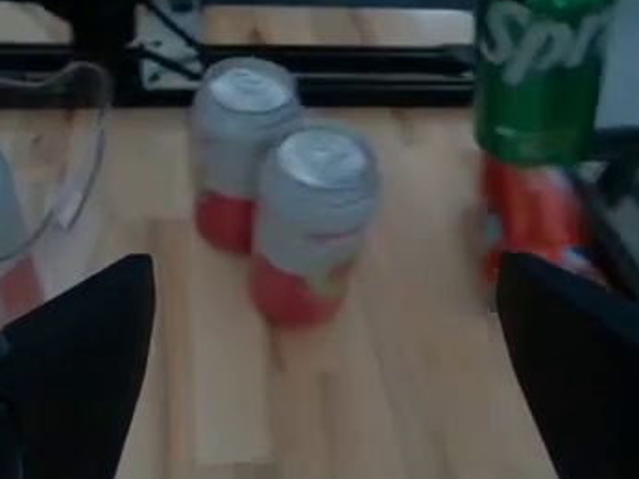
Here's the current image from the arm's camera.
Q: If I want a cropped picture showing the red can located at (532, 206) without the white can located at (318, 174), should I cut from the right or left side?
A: left
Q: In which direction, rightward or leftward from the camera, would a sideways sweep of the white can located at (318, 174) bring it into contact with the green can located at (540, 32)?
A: rightward
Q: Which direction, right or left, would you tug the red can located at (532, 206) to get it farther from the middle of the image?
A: right
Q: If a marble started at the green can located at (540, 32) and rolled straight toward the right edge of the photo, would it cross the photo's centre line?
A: no
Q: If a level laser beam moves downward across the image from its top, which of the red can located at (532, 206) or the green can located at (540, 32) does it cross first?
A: the green can
